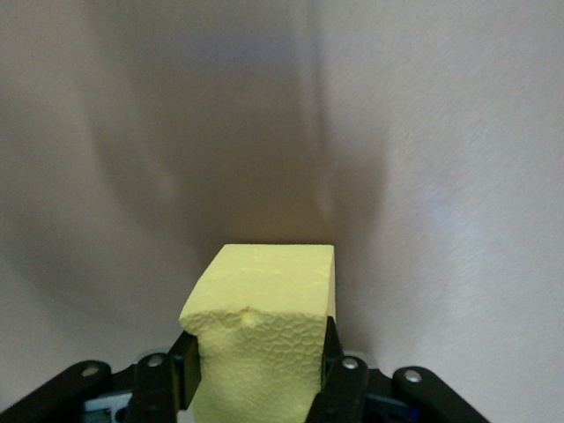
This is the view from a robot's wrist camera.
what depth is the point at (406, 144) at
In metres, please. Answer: Approximately 0.152 m.
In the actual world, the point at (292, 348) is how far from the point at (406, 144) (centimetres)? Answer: Approximately 10.0 cm.
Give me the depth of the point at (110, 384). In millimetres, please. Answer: Approximately 108 mm.
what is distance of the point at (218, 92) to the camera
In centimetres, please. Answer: Approximately 15.8 cm.
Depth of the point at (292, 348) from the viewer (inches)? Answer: Approximately 5.1 in.
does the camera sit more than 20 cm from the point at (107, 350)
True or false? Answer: True.
